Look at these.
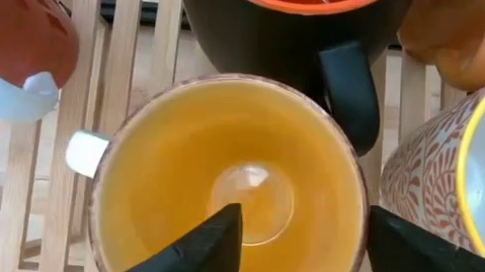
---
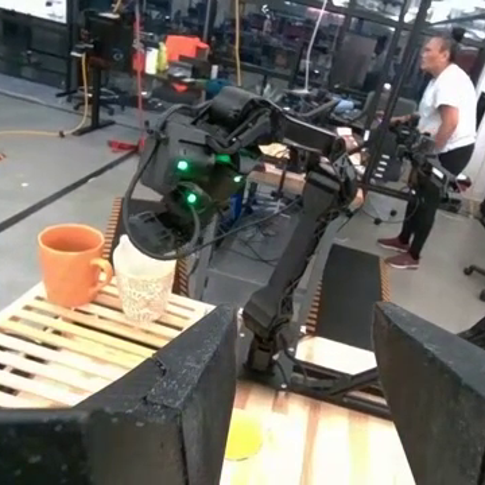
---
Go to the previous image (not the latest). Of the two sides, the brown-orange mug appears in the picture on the right.
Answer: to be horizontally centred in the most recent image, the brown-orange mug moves right.
